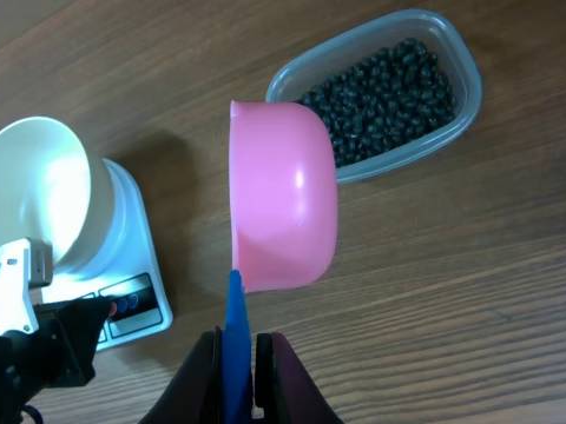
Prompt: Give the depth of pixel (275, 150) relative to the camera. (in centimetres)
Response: 11.4 centimetres

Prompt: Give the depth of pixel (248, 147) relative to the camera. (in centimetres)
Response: 11.4 centimetres

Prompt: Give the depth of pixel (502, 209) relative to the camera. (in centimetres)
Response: 34.6 centimetres

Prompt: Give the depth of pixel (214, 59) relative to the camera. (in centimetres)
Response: 44.1 centimetres

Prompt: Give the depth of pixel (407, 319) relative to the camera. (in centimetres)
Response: 34.9 centimetres

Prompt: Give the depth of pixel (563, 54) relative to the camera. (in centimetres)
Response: 35.5 centimetres

